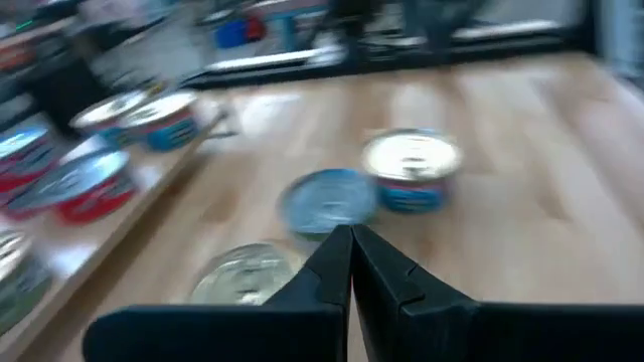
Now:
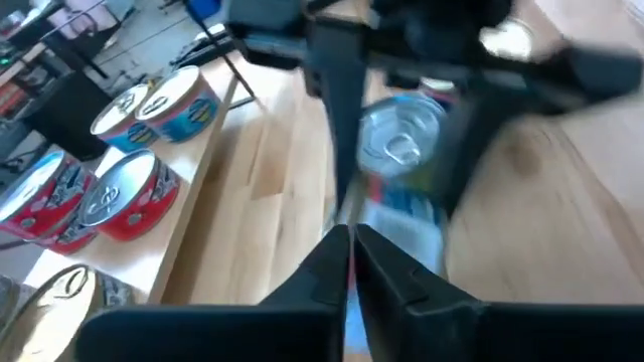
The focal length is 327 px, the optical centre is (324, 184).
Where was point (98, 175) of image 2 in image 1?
[65, 159]
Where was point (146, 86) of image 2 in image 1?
[142, 95]
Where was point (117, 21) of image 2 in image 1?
[144, 25]
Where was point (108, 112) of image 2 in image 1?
[96, 108]
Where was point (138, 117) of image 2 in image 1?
[124, 120]
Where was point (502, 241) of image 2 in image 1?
hidden
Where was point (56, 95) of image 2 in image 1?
[58, 71]
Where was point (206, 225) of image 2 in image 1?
[150, 233]
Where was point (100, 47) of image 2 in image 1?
[118, 42]
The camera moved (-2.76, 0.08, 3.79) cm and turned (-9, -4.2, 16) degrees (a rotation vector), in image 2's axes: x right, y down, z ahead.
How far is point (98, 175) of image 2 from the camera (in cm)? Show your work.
In image 1: (65, 159)
Lens distortion: small
Without the rotation = (65, 159) rotated by (9, 4.2, -16) degrees = (96, 176)
Shift in x = 96 - 98 = -2 px, too small to triangulate
Depth ≈ 40.9 cm
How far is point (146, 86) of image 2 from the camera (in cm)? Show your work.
In image 1: (142, 95)
Lens distortion: small
Without the rotation = (142, 95) rotated by (9, 4.2, -16) degrees = (141, 94)
Shift in y = 94 - 86 = 8 px, too small to triangulate
Depth ≈ 40.3 cm
